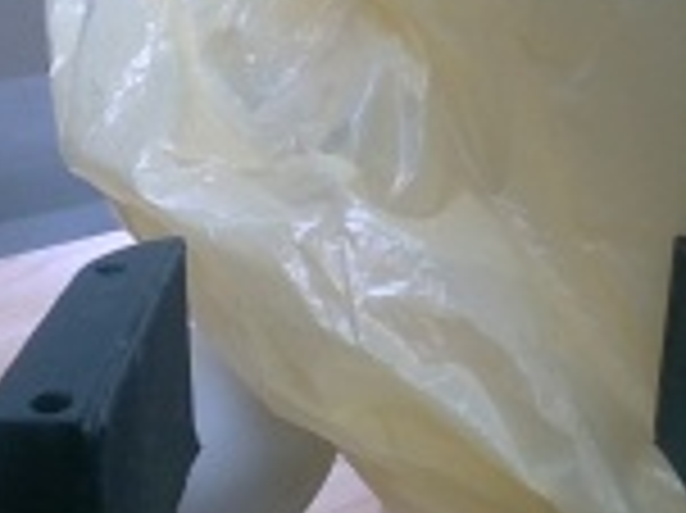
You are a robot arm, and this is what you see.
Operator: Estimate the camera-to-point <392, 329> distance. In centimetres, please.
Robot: 11.5 cm
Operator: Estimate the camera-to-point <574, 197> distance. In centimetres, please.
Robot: 11.2 cm
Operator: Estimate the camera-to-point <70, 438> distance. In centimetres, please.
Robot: 7.1 cm
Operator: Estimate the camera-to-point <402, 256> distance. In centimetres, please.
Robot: 12.1 cm
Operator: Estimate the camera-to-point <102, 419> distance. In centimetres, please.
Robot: 7.2 cm
